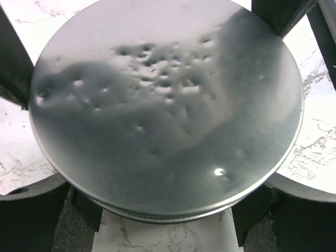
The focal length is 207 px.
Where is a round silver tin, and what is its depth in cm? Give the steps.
Position in the image: (165, 105)
Edges: (29, 111), (302, 111)
Span in the image = 302 - 29 = 273 px
Actual span ≈ 8.5 cm
Depth = focal length * actual span / span in the image = 207 * 8.5 / 273 = 6.4 cm
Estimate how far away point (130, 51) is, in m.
0.069
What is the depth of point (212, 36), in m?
0.071
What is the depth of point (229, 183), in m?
0.057
